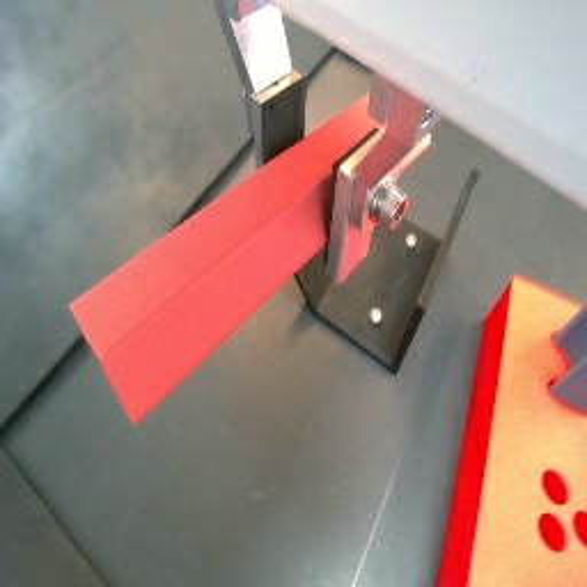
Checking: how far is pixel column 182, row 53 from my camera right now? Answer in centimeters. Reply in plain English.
From where the picture was taken, pixel column 182, row 53 is about 35.6 cm away.
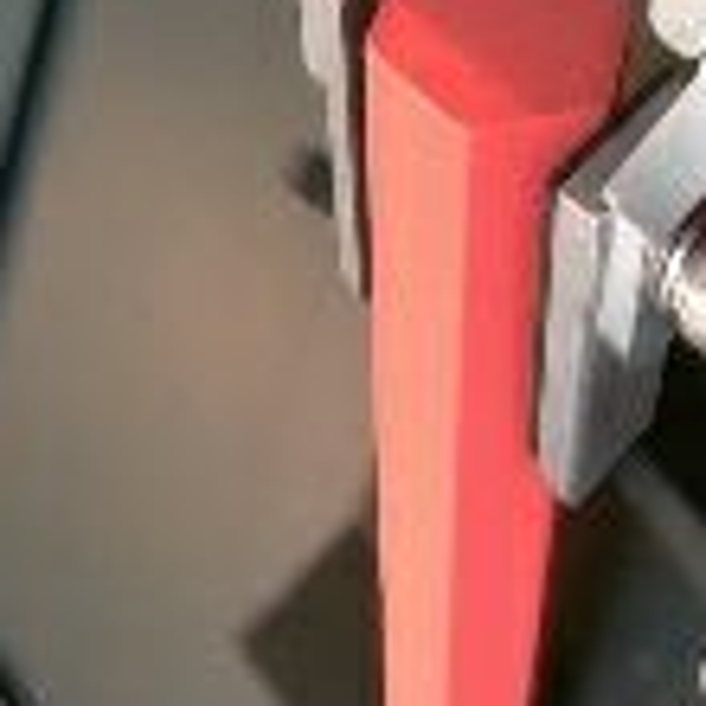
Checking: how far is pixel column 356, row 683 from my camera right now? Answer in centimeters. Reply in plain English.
From where the picture was taken, pixel column 356, row 683 is about 24.8 cm away.
